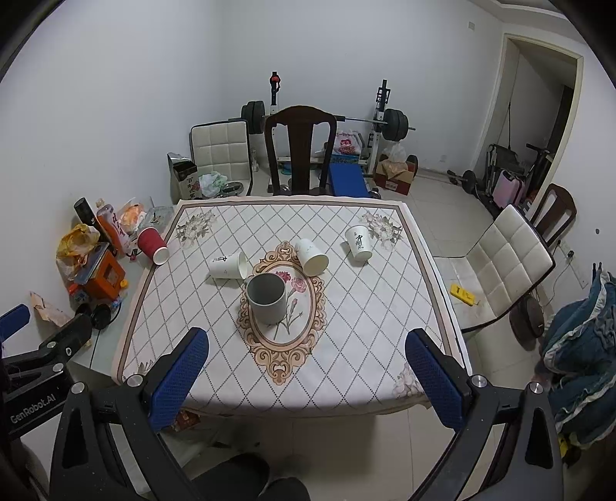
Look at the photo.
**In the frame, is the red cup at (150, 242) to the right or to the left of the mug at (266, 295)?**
Left.

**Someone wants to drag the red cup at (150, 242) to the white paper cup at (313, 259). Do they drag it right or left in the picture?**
Right.

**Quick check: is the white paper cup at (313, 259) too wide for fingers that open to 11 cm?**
No.

